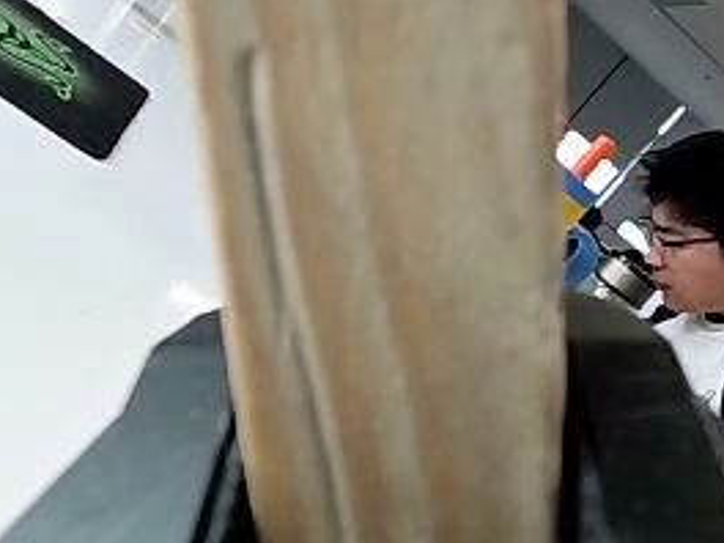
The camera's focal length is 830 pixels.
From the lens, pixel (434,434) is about 0.061 meters away.
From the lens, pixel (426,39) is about 0.055 meters away.
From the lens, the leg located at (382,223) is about 0.057 meters away.
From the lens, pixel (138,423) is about 0.067 meters away.
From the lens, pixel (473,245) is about 0.058 meters away.
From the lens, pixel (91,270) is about 0.416 meters away.
